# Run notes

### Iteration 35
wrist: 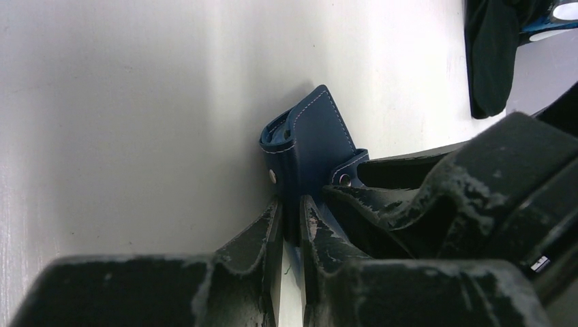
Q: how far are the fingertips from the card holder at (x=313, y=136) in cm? 3.5 centimetres.

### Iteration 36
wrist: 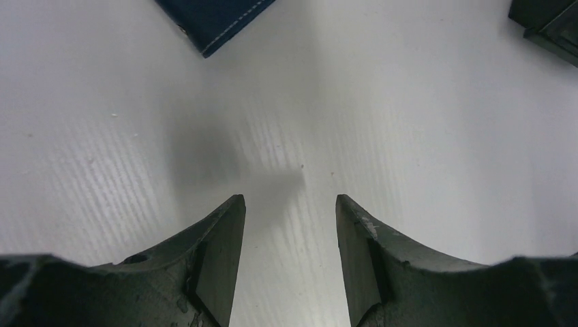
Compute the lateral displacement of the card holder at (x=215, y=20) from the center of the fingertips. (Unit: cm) Left: 3.3 centimetres.
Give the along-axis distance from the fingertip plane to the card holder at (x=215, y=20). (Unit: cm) 5.5 centimetres.
